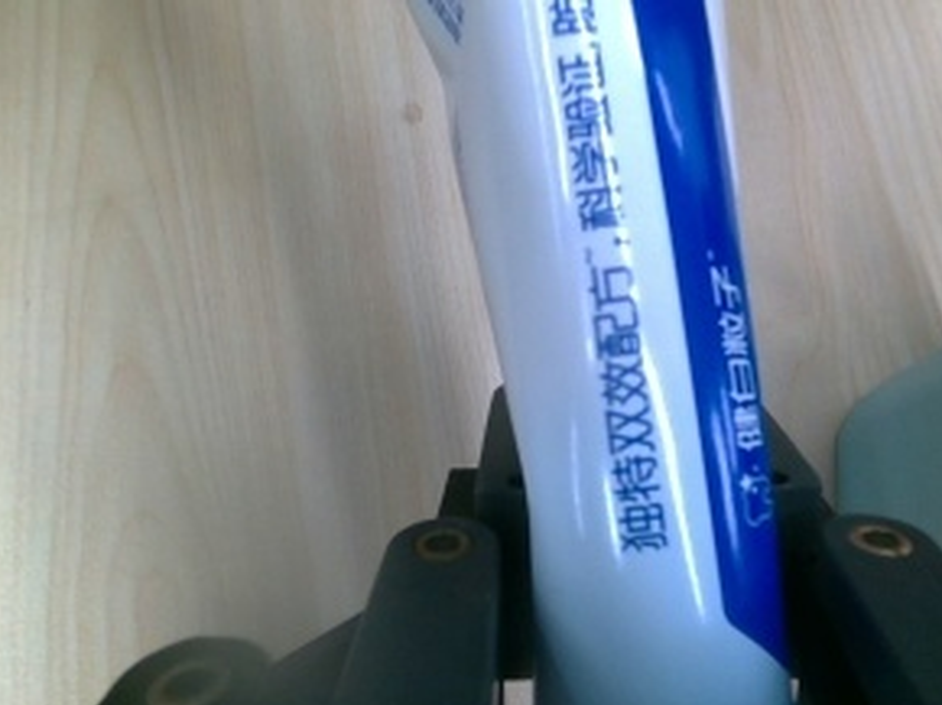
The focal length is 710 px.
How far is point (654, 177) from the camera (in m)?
0.066
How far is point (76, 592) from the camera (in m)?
0.158
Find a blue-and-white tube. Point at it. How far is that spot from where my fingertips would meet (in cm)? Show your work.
Where the fingertips would meet: at (610, 430), depth ≈ 11.2 cm
Blue-and-white tube: at (586, 92), depth ≈ 6.5 cm
Ahead = object depth - fingertip depth = 6.5 - 11.2 = -4.7 cm
Right of the fingertips ≈ -0.6 cm
Down from the fingertips ≈ -3.4 cm
Distance = sqrt(ahead^2 + right^2 + down^2) = sqrt((-4.7)^2 + (-0.6)^2 + (-3.4)^2) = 5.8 cm
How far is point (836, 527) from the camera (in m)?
0.075
